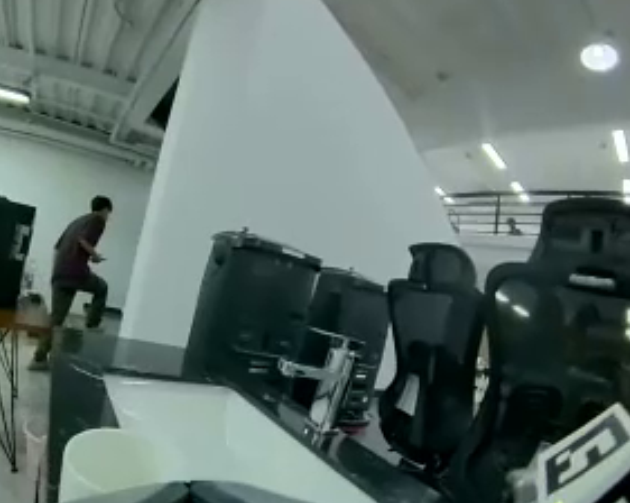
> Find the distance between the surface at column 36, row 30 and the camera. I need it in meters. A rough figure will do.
2.14 m.
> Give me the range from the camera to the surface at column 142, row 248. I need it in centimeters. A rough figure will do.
127 cm.
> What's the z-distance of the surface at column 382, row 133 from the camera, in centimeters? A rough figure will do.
341 cm.
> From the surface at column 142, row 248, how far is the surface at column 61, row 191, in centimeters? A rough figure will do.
364 cm.
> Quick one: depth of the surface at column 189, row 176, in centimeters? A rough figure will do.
132 cm.
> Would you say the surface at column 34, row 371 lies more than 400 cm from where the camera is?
No.
